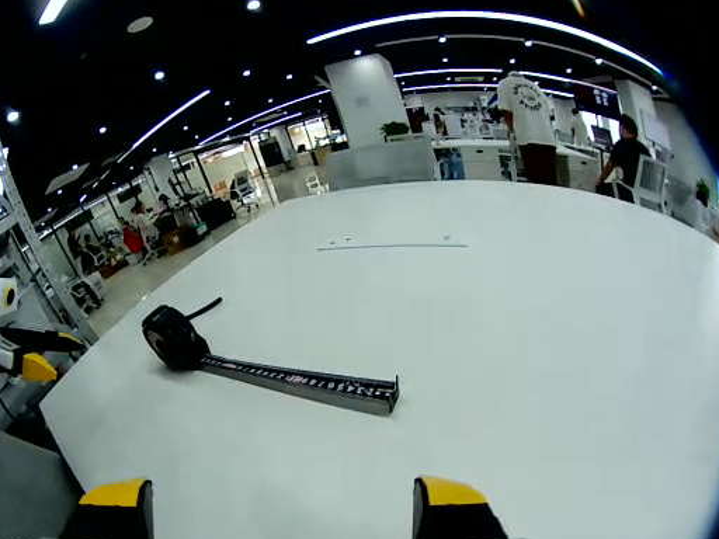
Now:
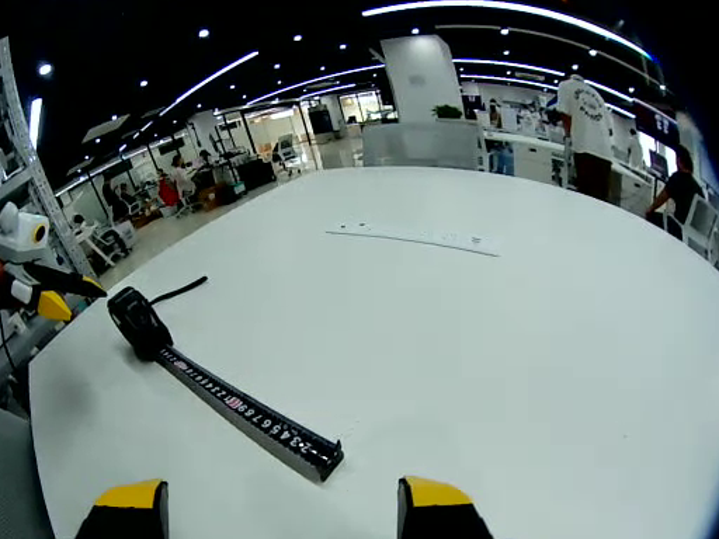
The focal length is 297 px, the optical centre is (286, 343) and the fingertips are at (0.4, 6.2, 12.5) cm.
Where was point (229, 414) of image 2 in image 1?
[294, 389]
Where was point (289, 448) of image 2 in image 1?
[357, 396]
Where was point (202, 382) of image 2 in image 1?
[257, 372]
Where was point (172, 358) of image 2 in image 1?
[216, 363]
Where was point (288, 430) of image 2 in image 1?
[351, 384]
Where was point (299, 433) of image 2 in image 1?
[361, 383]
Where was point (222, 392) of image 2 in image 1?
[280, 375]
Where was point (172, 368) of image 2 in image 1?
[218, 370]
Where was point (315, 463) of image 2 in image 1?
[383, 399]
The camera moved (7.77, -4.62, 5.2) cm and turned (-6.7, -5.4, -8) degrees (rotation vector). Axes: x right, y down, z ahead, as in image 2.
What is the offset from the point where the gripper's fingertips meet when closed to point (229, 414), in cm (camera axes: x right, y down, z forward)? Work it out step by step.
Match in image 1: (294, 389)
Lens distortion: small
With the camera's turn undone = (294, 389) rotated by (6.7, 5.4, 8) degrees = (318, 357)
Shift in x = 318 − 229 = 89 px
Pixels from centre = 318 − 286 = 32 px
Depth = (focal length × move right − pixels from centre × move ahead) / shift = (297 × 7.77 − 32 × 5.2) / 89 = (2307.69 − 166.4) / 89 = 2141.29 / 89 = 24.1 cm
Right of the camera ≈ -4.7 cm
Down from the camera ≈ 6.0 cm
From the fingertips = (right, down, depth) − fingertips = (-4.7, 6.0, 24.1) − (0.4, 6.2, 12.5) = (-5.1, -0.2, 11.6) cm
If I closed now, would that point be between the fingertips? no
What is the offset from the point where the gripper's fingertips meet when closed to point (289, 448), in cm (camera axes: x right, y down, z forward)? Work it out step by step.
Match in image 1: (357, 396)
Lens distortion: small
With the camera's turn undone = (357, 396) rotated by (6.7, 5.4, 8) degrees = (380, 373)
Shift in x = 380 − 289 = 91 px
Pixels from centre = 380 − 286 = 94 px
Depth = (focal length × move right − pixels from centre × move ahead) / shift = (297 × 7.77 − 94 × 5.2) / 91 = (2307.69 − 488.8) / 91 = 1818.89 / 91 = 20.0 cm
Right of the camera ≈ 0.2 cm
Down from the camera ≈ 7.4 cm
From the fingertips = (right, down, depth) − fingertips = (0.2, 7.4, 20.0) − (0.4, 6.2, 12.5) = (-0.2, 1.2, 7.5) cm
If I closed now, would that point be between the fingertips? no
